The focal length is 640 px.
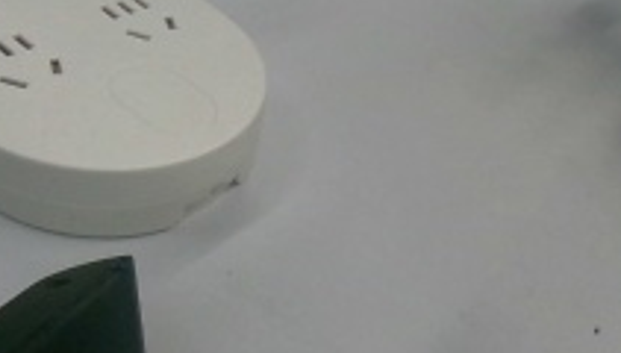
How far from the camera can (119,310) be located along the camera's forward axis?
84 millimetres

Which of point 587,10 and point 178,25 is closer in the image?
point 178,25

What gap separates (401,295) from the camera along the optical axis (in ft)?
0.68

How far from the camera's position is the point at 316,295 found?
0.663 ft

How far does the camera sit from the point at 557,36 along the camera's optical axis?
358mm

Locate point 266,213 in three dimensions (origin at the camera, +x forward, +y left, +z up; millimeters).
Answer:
(223, 14, -13)

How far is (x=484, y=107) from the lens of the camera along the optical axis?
0.964ft

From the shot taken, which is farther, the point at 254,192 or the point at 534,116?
the point at 534,116

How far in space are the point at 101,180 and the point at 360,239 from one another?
0.09 metres

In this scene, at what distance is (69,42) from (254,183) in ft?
0.24

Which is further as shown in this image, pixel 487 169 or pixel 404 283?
pixel 487 169

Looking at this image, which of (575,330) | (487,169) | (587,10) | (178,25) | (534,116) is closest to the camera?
(575,330)

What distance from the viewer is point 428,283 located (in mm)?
214

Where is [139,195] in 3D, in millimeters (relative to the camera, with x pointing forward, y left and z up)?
(190, 48, -6)

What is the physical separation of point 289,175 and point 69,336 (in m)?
0.17

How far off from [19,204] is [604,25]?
1.112ft

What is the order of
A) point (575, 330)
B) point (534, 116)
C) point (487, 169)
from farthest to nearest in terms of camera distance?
point (534, 116) > point (487, 169) > point (575, 330)

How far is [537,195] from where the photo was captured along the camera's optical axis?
258mm

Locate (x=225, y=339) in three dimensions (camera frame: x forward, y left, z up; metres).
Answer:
(0.185, 0.024, -0.047)

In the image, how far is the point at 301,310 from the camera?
19.7cm

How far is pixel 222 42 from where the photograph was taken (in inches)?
9.20

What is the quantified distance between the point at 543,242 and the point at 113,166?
0.16 meters
